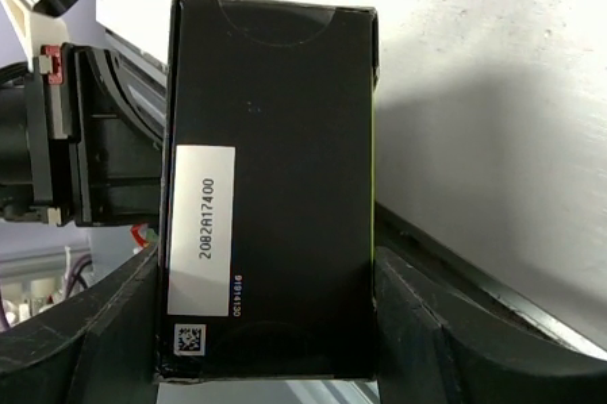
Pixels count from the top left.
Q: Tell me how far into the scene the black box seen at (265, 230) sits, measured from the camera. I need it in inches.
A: 5.1 in, roughly.
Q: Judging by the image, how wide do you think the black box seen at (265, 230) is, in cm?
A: It measures about 5.0 cm.
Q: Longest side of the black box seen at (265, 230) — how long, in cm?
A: I make the black box seen at (265, 230) about 9.4 cm.
